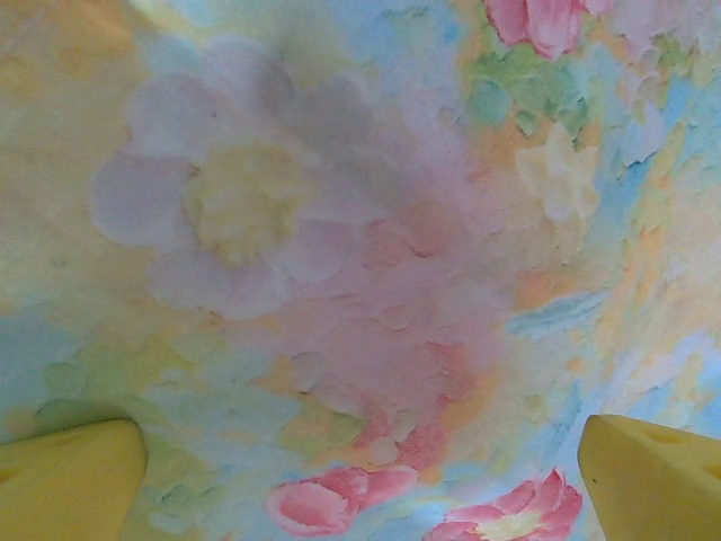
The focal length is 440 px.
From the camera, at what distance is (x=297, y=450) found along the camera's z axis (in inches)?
4.28

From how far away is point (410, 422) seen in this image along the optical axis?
11.8 centimetres

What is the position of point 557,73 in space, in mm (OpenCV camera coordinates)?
(43, -42, 94)

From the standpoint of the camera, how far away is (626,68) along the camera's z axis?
10.1 cm

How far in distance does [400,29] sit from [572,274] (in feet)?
0.247

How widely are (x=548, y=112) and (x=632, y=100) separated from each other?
2.7 cm

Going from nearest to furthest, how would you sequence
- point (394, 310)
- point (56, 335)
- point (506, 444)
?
1. point (56, 335)
2. point (394, 310)
3. point (506, 444)

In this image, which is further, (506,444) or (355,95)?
(506,444)

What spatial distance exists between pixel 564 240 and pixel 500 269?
0.066 feet

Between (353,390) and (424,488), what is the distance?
0.047 metres

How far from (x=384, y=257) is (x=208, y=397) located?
48mm

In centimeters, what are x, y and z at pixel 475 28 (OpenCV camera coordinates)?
(2.4, -4.7, 8.6)

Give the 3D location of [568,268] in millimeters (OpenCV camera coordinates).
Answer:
(56, -1, 114)

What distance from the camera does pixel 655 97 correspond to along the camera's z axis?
4.24 inches

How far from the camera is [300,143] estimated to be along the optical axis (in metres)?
0.082

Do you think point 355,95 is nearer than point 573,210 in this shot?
Yes

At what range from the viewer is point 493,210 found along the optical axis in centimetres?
9.9

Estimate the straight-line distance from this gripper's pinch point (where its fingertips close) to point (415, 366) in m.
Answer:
0.026

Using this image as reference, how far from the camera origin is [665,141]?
115 millimetres

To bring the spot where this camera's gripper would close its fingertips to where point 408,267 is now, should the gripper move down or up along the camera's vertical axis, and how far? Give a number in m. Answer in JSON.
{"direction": "up", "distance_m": 0.036}

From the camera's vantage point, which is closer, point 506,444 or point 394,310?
point 394,310

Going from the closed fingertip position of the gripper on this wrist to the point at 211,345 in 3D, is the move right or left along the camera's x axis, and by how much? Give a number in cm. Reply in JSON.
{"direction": "left", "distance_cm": 3.0}

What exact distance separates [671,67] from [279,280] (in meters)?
0.107

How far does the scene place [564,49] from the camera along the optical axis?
0.305 ft

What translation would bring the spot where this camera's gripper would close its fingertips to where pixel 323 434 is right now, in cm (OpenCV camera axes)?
(-0.8, 0.5, 1.7)

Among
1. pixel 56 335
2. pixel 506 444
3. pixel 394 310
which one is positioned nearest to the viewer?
pixel 56 335

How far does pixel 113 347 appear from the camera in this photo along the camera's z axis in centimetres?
8.3
